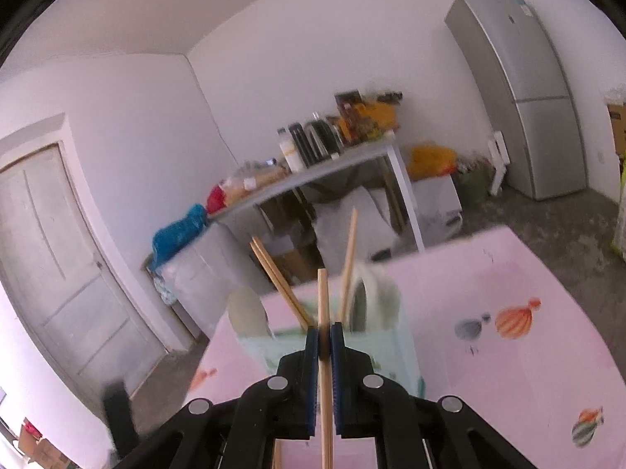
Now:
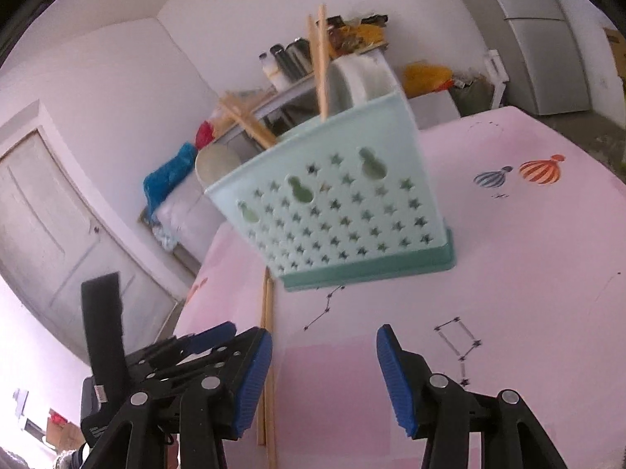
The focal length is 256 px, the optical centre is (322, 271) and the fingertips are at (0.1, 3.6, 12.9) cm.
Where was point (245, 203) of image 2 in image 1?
[271, 359]
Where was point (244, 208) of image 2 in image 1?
[269, 361]
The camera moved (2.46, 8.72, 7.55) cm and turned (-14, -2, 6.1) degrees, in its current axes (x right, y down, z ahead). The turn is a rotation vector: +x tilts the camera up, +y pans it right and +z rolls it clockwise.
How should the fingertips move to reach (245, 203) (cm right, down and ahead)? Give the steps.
Match in image 1: (271, 359)
Lens distortion: too large to triangulate
Depth ≈ 19.9 cm
Right of the camera ≈ -6.3 cm
Down from the camera ≈ -5.6 cm
Offset = (right, down, depth) - fingertips = (-6.3, -5.6, 19.9) - (0.1, 3.6, 12.9) = (-6.4, -9.2, 7.0) cm
Is that point where the fingertips would close? no
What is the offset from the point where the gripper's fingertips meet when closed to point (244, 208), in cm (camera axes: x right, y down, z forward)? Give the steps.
Match in image 1: (269, 361)
Lens distortion: too large to triangulate
Depth ≈ 20.2 cm
Right of the camera ≈ -6.4 cm
Down from the camera ≈ -5.3 cm
Offset = (right, down, depth) - fingertips = (-6.4, -5.3, 20.2) - (0.1, 3.6, 12.9) = (-6.5, -8.9, 7.3) cm
Is that point where the fingertips would close? no
